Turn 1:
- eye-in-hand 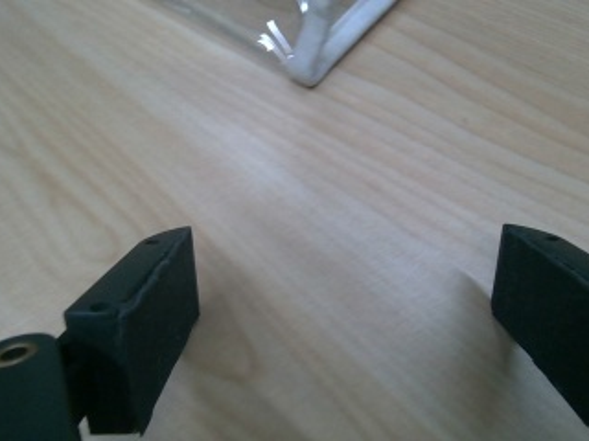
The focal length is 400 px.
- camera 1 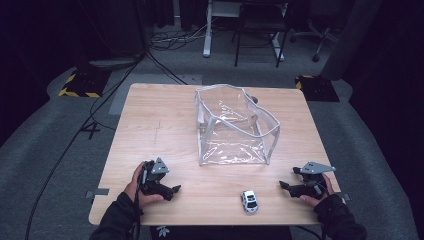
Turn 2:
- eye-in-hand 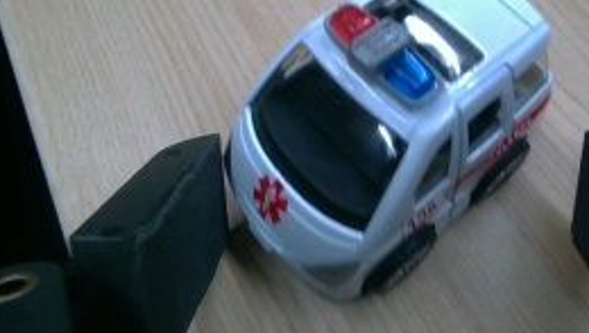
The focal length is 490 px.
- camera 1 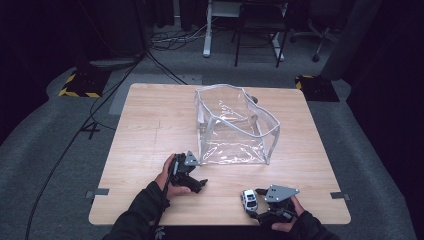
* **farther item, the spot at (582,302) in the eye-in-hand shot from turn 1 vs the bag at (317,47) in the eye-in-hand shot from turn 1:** the bag at (317,47) in the eye-in-hand shot from turn 1
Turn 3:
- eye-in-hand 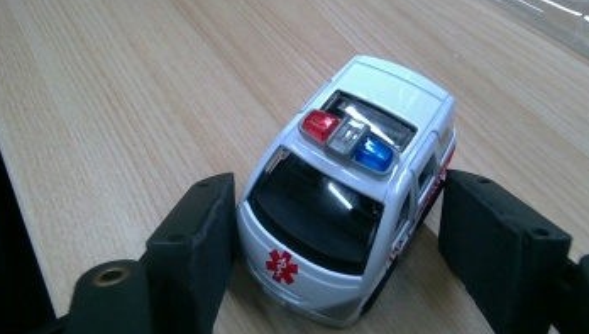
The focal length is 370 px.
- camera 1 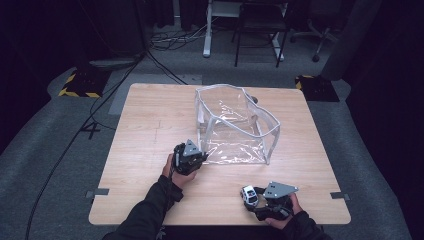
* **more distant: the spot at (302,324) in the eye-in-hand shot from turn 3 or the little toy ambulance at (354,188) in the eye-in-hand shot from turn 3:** the spot at (302,324) in the eye-in-hand shot from turn 3
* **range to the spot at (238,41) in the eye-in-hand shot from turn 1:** 0.157 meters
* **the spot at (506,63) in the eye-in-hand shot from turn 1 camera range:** 0.145 meters
